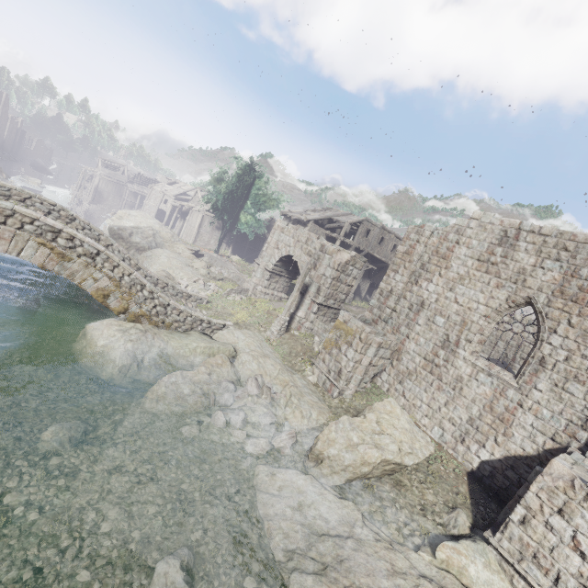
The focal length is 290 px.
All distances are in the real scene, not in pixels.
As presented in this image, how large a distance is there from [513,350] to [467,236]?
10648 millimetres

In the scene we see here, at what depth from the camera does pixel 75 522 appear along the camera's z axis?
6.60 m

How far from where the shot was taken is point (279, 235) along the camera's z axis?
73.9ft

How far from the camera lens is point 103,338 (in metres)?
12.0

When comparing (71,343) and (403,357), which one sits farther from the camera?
(403,357)

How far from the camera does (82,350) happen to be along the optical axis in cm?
1194

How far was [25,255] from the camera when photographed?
34.0ft

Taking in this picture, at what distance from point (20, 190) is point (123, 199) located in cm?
5898

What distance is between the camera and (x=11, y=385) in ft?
30.7

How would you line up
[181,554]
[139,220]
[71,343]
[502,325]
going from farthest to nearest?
1. [139,220]
2. [502,325]
3. [71,343]
4. [181,554]

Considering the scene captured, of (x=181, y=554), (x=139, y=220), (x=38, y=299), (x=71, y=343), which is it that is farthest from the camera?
(x=139, y=220)

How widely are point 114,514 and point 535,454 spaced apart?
1303 cm

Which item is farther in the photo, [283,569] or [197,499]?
[197,499]

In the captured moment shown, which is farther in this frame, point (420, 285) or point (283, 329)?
point (283, 329)

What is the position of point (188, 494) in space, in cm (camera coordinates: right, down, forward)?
(-286, 546, 800)

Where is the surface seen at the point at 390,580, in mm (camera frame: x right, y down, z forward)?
(2226, 6635, 6816)

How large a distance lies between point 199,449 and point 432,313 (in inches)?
446

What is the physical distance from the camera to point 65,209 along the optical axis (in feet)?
44.1

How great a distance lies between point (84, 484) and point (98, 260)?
7969 mm

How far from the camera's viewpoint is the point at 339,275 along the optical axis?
18.7 meters

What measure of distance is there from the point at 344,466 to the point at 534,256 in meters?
10.6

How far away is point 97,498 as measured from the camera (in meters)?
7.21

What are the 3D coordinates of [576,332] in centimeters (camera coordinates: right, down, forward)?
(973, 131, 1012)
